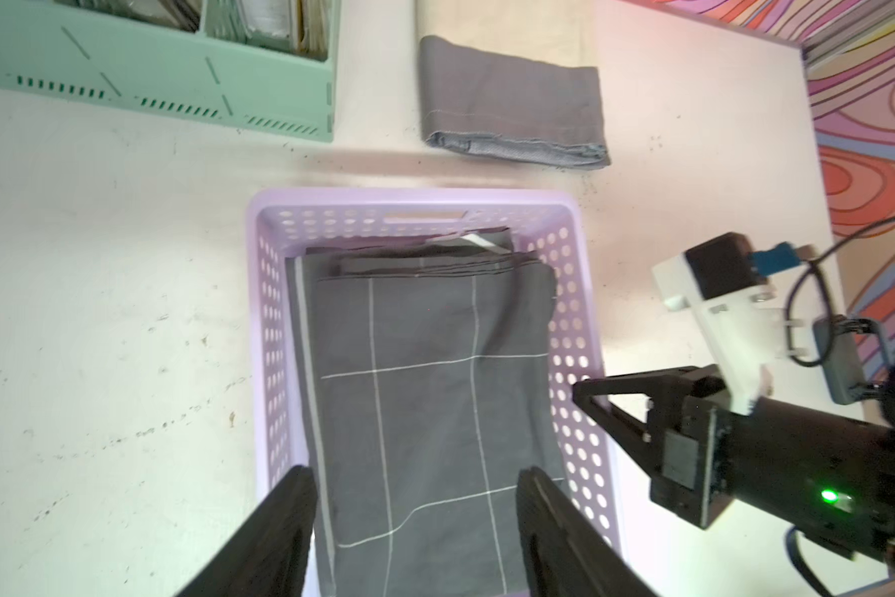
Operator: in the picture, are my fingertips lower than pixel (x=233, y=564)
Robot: No.
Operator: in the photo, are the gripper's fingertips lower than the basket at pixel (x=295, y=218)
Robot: Yes.
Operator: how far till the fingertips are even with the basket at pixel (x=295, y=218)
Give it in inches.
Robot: To be level with the basket at pixel (x=295, y=218), the gripper must still advance 7 inches.
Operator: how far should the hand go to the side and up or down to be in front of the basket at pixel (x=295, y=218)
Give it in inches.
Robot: The gripper is lined up with the basket at pixel (x=295, y=218) once it moves 3 inches left and 1 inch up.
